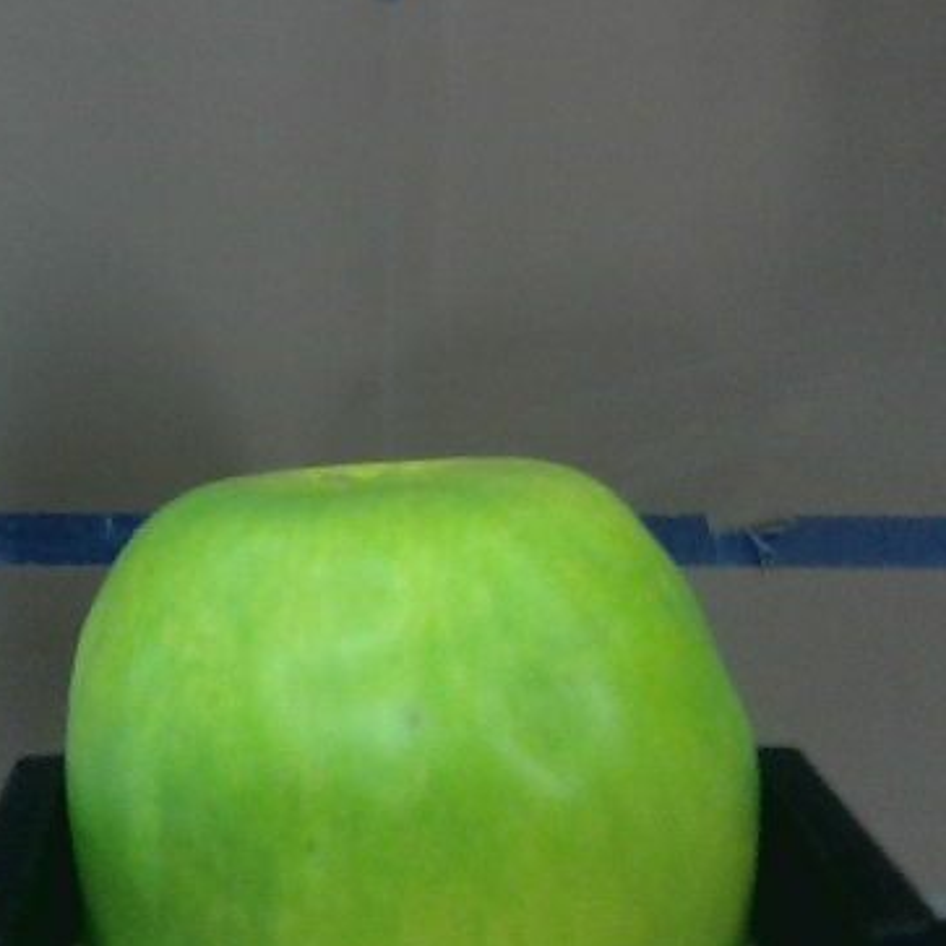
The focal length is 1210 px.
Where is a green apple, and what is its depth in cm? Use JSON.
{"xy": [407, 717], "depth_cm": 12.2}
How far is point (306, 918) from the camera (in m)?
0.12
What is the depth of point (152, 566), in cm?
14.2
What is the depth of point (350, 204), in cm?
21.6
